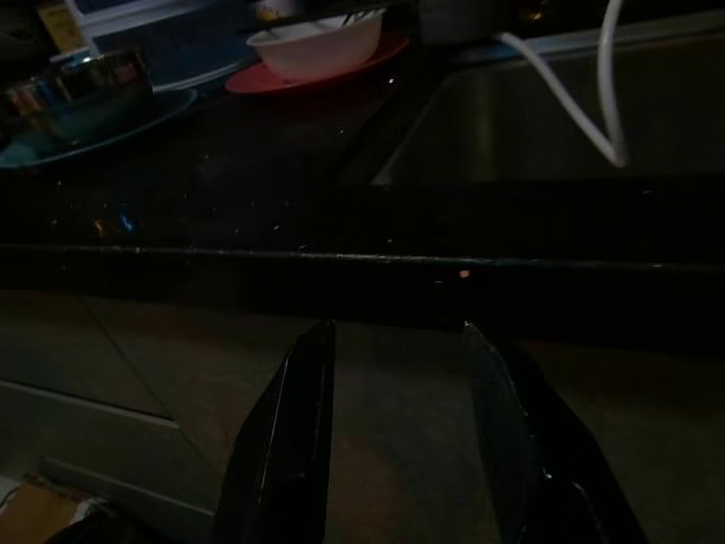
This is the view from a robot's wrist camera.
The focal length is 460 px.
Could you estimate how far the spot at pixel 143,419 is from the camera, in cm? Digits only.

51.4

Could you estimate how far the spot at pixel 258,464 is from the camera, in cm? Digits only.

6.7

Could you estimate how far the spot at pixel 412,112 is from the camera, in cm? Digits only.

45.5

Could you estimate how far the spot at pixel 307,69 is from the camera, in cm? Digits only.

49.0

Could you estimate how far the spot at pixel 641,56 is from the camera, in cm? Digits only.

51.2

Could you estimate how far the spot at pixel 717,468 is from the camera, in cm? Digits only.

24.5

